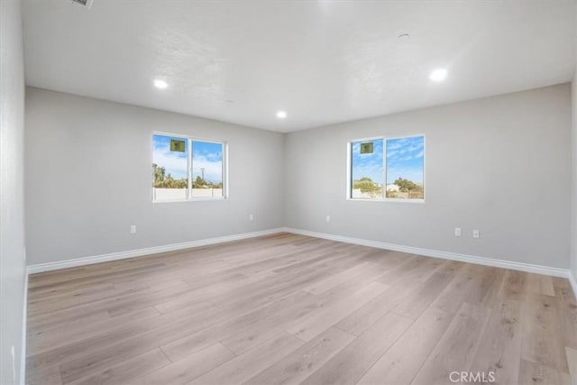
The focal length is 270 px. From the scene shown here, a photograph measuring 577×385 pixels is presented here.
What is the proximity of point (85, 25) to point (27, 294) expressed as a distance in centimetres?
273

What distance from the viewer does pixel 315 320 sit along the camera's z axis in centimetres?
231

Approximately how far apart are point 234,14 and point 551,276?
464 centimetres

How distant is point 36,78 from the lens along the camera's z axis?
3.19 metres

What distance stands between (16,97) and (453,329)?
3483 mm

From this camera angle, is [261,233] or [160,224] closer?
[160,224]

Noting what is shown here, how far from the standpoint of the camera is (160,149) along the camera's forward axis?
4691 mm

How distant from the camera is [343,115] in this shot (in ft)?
16.2

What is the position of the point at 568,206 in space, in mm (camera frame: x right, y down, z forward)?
(3466, 179, 3326)

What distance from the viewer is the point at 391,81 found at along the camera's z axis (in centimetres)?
328

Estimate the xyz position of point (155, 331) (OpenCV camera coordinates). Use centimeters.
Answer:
(-106, 110, 213)

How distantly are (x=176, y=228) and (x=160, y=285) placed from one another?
5.87ft

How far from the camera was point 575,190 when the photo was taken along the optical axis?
2.99 meters

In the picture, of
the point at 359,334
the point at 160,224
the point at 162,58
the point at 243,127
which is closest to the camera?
the point at 359,334

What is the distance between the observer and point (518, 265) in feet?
11.9

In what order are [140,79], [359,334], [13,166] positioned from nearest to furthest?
[13,166]
[359,334]
[140,79]

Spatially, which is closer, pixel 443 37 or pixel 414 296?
pixel 443 37

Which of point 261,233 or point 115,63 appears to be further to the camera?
point 261,233

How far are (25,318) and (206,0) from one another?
9.70 feet

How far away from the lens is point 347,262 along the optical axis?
401cm

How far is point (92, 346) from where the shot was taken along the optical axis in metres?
1.93

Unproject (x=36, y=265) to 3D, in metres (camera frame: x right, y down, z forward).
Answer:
(-3.28, 0.95, 3.50)

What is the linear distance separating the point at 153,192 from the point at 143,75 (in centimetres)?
204
